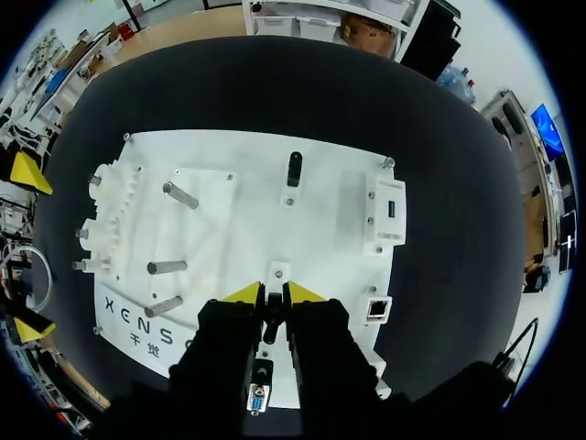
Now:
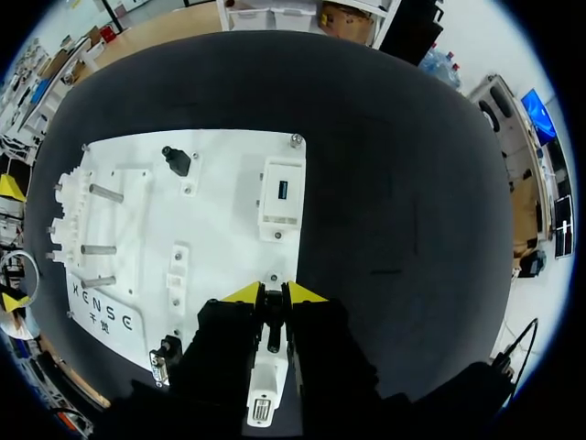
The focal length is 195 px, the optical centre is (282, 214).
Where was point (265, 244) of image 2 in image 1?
[367, 258]
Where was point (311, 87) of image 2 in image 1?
[385, 110]
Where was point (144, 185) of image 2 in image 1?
[230, 191]
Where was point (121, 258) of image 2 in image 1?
[194, 275]
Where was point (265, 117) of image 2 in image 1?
[353, 135]
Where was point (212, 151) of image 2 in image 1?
[312, 163]
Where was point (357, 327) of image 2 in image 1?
[421, 327]
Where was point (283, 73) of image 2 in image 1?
[358, 92]
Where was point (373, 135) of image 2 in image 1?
[434, 161]
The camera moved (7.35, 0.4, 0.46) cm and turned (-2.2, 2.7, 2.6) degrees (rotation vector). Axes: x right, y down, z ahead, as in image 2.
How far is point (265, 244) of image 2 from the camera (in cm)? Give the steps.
In image 1: (367, 258)
Lens distortion: too large to triangulate
Depth ≈ 14.0 cm
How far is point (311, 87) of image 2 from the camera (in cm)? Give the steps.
In image 1: (385, 110)
Lens distortion: too large to triangulate
Depth ≈ 17.4 cm
